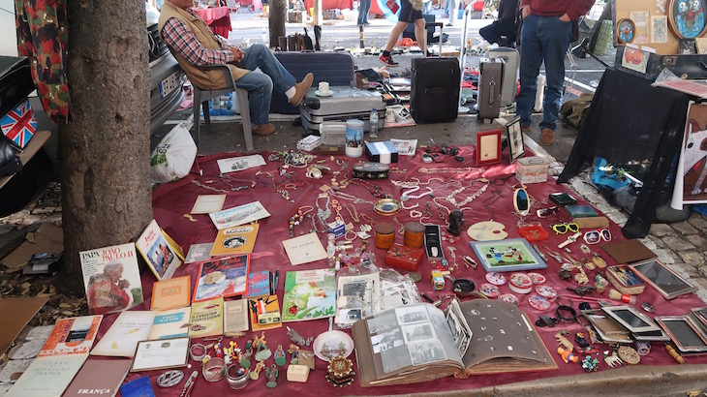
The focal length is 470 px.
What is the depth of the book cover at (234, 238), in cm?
334.2
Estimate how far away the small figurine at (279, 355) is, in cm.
234.6
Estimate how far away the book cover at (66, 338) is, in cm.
248.8
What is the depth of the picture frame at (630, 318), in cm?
251.8
